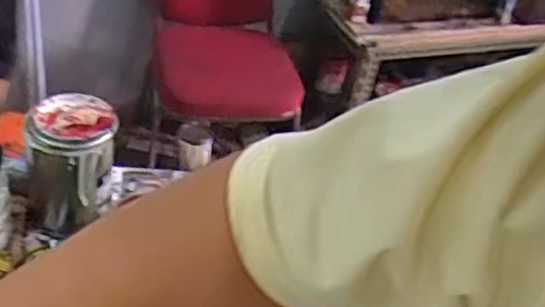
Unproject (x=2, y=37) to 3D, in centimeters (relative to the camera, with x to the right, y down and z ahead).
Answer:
(-67.9, -29.3, 167.3)

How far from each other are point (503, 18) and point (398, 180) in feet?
7.24

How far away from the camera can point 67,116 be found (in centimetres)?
80.7

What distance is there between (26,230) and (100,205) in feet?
0.35

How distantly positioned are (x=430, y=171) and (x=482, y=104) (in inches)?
1.43

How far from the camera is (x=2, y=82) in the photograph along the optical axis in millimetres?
1714

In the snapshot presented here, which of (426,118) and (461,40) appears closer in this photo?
(426,118)

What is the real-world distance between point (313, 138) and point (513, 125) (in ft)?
0.31

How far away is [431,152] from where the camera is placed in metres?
0.28

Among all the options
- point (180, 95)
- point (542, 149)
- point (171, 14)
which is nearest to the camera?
point (542, 149)

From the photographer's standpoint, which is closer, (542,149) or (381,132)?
(542,149)

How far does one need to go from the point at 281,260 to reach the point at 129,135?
2343 millimetres

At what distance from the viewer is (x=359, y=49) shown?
2.14 meters

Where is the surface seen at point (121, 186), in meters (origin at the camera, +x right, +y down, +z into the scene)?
(-0.215, 0.047, 0.969)

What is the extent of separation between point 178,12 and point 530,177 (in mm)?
2433

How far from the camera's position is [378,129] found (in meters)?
0.32

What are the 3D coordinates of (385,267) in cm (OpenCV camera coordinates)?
(4.6, 4.7, 29.3)

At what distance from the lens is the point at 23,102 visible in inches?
85.48

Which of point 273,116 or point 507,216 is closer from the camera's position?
point 507,216

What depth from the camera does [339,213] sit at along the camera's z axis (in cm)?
30.7

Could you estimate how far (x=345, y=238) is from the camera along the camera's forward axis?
0.30 meters

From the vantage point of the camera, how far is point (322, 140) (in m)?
0.34

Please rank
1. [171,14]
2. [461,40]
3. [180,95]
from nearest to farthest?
[180,95] → [461,40] → [171,14]
